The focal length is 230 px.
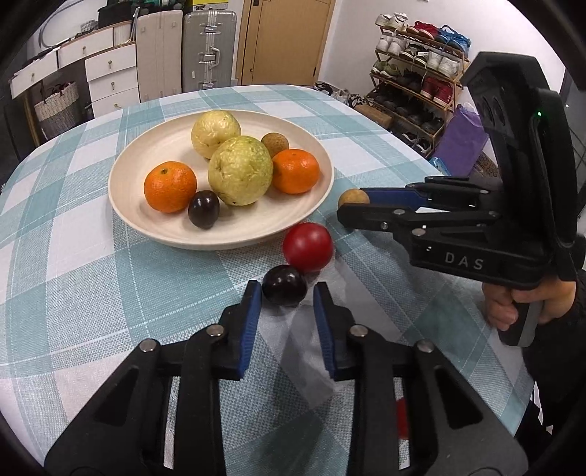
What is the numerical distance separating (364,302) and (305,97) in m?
0.456

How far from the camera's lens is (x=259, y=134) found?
281mm

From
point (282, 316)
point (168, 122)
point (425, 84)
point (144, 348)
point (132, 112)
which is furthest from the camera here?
point (425, 84)

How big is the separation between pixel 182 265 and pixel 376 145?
0.338 m

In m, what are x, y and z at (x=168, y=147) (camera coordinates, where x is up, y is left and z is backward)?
(0.102, 0.147, -0.240)

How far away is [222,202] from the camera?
0.650ft

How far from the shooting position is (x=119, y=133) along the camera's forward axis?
0.266m

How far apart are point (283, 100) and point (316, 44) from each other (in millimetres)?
2366

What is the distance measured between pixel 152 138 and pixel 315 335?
0.898ft

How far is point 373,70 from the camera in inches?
57.65

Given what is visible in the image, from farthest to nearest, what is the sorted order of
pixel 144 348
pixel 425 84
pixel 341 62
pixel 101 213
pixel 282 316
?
pixel 341 62, pixel 425 84, pixel 101 213, pixel 282 316, pixel 144 348

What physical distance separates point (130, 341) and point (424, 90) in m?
1.967

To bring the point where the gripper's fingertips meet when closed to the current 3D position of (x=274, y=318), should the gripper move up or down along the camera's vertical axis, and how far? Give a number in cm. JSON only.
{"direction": "down", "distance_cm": 2.5}

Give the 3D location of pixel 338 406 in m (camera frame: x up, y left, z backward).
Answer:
(-0.113, -0.033, -0.107)

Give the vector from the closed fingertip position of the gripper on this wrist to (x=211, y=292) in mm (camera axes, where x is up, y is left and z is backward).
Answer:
(-10, 53, -18)

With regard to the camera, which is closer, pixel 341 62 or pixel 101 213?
pixel 101 213

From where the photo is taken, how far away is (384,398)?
44 mm

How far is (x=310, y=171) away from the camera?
19.9 cm

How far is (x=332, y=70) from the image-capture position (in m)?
2.102

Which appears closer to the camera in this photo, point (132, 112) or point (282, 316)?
point (282, 316)

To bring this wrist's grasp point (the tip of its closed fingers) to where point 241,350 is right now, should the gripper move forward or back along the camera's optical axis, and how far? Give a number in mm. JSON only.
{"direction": "back", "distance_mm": 60}

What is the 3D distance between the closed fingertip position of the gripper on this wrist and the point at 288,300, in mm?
11

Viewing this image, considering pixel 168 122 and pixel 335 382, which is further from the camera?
pixel 168 122

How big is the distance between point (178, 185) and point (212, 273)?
0.247 feet

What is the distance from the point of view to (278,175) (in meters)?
0.199

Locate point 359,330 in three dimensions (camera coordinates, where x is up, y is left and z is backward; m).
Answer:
(-0.038, -0.027, -0.075)

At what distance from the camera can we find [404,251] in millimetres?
199
